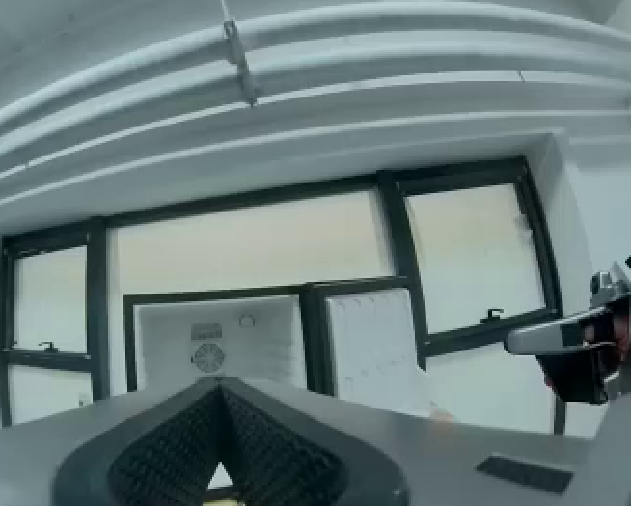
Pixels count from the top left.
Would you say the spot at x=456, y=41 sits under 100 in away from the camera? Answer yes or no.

Yes

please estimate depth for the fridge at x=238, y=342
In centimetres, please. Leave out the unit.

81.0

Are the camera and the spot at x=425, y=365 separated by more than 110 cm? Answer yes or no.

Yes

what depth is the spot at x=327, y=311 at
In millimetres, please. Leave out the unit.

680

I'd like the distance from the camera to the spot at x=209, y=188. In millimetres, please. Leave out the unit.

1374

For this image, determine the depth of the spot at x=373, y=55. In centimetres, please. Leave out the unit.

100.0

